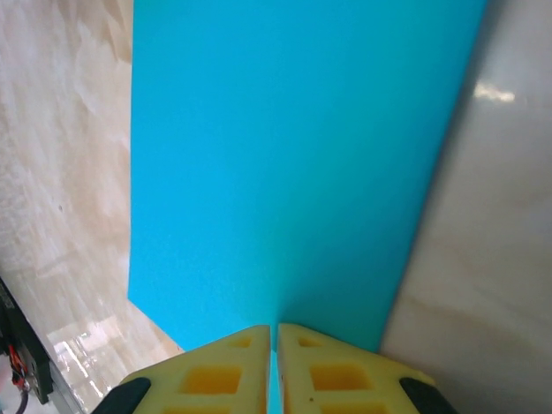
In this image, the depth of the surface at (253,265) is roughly 91 millimetres.
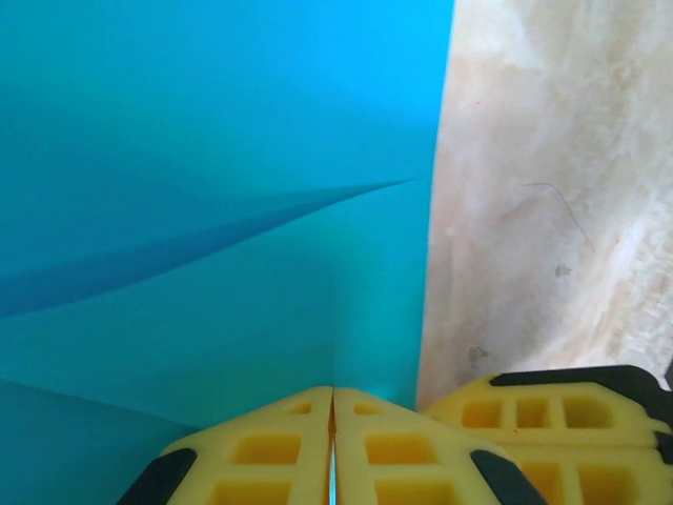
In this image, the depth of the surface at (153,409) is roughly 69 millimetres.
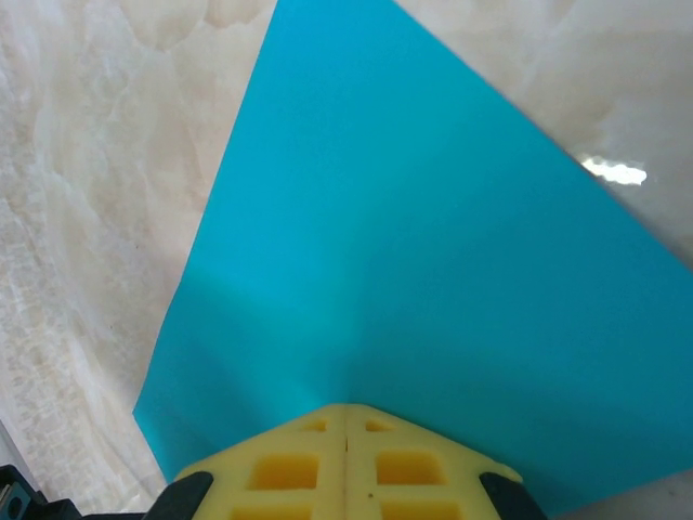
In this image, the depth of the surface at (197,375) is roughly 134 millimetres.
